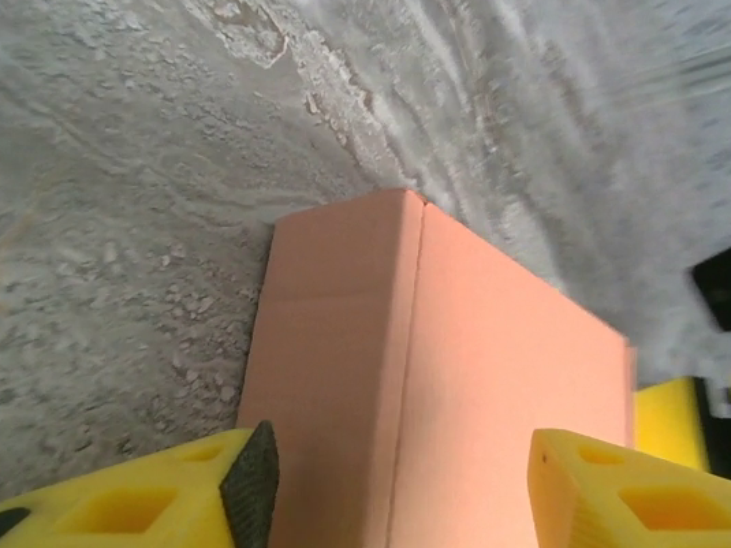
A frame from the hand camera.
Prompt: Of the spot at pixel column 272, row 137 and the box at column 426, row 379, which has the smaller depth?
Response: box at column 426, row 379

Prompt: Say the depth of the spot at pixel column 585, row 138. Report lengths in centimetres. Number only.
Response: 32.0

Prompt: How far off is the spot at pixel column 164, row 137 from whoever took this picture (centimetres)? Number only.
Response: 11.2

